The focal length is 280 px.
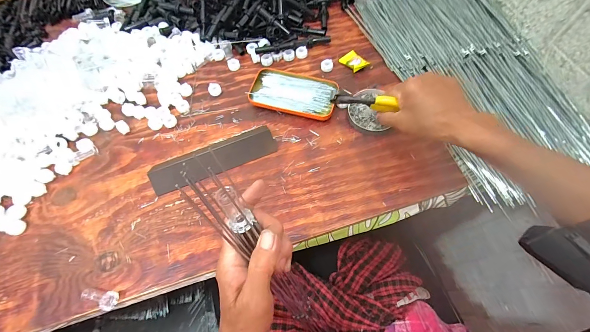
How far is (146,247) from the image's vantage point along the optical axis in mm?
397

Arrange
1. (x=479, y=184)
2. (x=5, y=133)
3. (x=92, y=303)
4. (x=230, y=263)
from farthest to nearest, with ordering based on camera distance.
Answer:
(x=5, y=133)
(x=479, y=184)
(x=92, y=303)
(x=230, y=263)

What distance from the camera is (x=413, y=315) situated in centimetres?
48.1

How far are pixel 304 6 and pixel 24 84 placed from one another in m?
0.514

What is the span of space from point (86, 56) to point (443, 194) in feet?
2.171

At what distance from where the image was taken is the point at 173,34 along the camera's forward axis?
0.559 m

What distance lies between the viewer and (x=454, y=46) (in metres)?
0.493

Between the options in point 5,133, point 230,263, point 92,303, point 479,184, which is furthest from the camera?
point 5,133

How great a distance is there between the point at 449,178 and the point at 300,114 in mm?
250

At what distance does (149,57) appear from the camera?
0.537 meters

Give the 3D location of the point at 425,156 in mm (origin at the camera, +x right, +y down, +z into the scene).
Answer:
(201, -15, 431)

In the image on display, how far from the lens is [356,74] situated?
0.512 metres

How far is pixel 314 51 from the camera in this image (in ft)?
1.747

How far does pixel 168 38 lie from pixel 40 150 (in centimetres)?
29.8

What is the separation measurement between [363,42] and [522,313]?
0.735m

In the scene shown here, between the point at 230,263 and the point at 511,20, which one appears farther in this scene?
the point at 511,20

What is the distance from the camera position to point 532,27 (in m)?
0.455

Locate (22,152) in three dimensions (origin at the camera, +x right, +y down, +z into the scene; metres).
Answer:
(-0.441, -0.022, 0.452)

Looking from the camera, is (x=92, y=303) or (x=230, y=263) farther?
(x=92, y=303)

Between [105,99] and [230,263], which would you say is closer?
[230,263]

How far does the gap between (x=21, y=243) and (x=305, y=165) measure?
1.426 feet

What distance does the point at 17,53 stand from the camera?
511 millimetres

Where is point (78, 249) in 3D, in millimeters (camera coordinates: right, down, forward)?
(-308, 119, 399)
